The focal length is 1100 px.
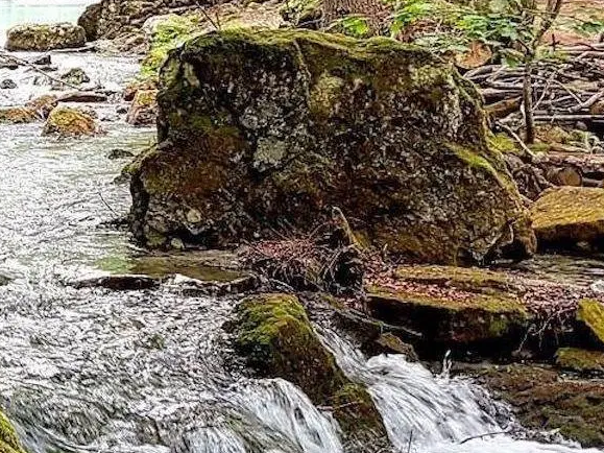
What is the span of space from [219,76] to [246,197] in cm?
114

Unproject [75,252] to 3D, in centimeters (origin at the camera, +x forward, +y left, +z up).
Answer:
(969, 203, -23)

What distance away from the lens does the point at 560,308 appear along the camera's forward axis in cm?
813

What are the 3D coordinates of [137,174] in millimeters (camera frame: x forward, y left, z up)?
(10063, 1527, 479)

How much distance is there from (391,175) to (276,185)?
3.38ft

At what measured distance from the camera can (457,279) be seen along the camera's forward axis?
889 centimetres

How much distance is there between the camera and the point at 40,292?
8473 mm

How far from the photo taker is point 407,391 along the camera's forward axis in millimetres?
7410

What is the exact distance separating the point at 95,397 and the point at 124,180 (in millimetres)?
6111

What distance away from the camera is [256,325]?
7.40 m

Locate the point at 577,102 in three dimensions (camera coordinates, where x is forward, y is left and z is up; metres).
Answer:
(14.78, -3.57, 1.62)

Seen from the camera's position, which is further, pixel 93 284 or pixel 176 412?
pixel 93 284

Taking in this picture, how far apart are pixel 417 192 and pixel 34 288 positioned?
3.55 metres

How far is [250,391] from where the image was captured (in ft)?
22.6

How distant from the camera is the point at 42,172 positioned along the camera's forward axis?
1332 cm

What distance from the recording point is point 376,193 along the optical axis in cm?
1001

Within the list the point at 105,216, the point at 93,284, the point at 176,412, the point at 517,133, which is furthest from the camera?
the point at 517,133

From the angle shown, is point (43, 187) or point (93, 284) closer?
point (93, 284)

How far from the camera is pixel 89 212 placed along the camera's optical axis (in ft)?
36.7

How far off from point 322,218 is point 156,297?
6.68ft

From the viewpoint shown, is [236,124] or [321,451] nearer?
[321,451]

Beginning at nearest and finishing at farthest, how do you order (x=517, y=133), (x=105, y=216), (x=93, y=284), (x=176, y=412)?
(x=176, y=412) < (x=93, y=284) < (x=105, y=216) < (x=517, y=133)

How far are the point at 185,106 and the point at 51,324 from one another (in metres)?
2.96
